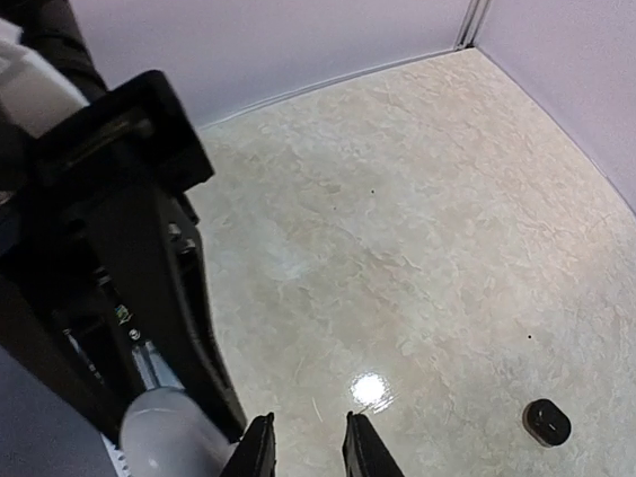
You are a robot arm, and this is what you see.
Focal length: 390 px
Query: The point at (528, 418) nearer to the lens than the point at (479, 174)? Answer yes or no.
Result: yes
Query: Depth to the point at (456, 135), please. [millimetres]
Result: 557
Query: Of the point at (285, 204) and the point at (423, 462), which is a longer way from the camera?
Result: point at (285, 204)
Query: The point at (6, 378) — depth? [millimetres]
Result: 334
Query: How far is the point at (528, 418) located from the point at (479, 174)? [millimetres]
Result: 340
